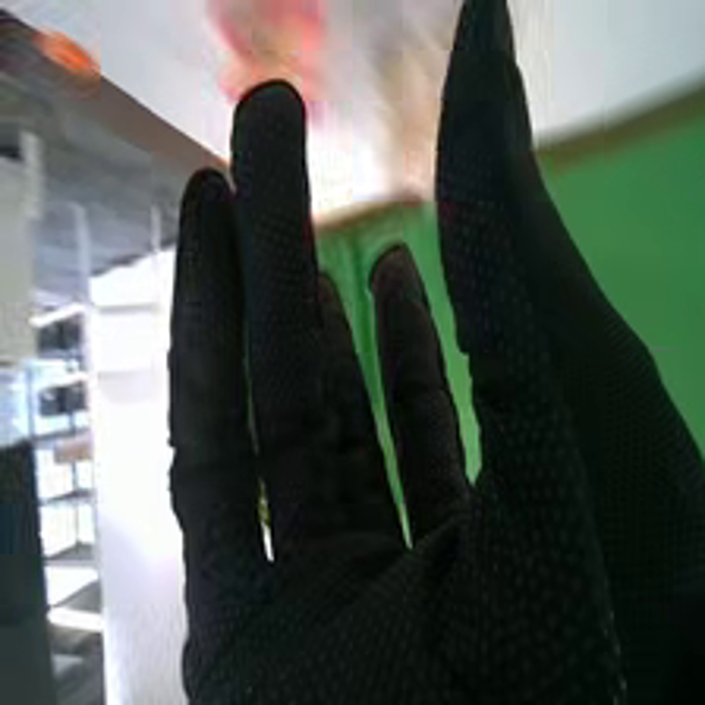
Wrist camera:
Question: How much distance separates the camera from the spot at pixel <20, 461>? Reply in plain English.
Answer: The range from the camera to the spot at pixel <20, 461> is 543 mm.

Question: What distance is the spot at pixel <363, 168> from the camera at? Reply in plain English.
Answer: In camera coordinates, the spot at pixel <363, 168> has a depth of 262 mm.

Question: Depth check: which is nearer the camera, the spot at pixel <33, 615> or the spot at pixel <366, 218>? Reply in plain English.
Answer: For the spot at pixel <33, 615> versus the spot at pixel <366, 218>, closer to the camera is the spot at pixel <366, 218>.

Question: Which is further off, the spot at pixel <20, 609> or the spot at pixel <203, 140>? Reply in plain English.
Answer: When the spot at pixel <20, 609> and the spot at pixel <203, 140> are compared by camera distance, the farther is the spot at pixel <20, 609>.

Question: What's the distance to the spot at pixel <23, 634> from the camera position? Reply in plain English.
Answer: Along the camera's viewing axis, the spot at pixel <23, 634> is 520 mm out.

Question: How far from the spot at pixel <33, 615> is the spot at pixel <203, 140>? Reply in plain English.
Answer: The real-world distance between the spot at pixel <203, 140> and the spot at pixel <33, 615> is approximately 598 mm.

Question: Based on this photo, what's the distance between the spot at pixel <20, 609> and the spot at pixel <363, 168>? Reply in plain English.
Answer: Taking depth into account, the spot at pixel <20, 609> and the spot at pixel <363, 168> are 633 mm apart.

